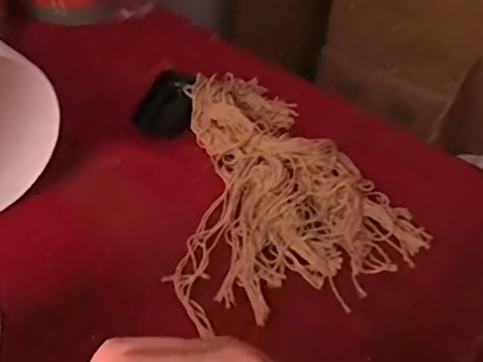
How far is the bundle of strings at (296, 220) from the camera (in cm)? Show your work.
Opposite edges: (187, 239), (431, 239)
Physical size ≈ 23.9 cm
Size in the image = 431 − 187 = 244 px
Focal length ≈ 570 px
Depth = focal length × physical size ÷ size in the image = 570 × 23.9 ÷ 244 = 55.8 cm
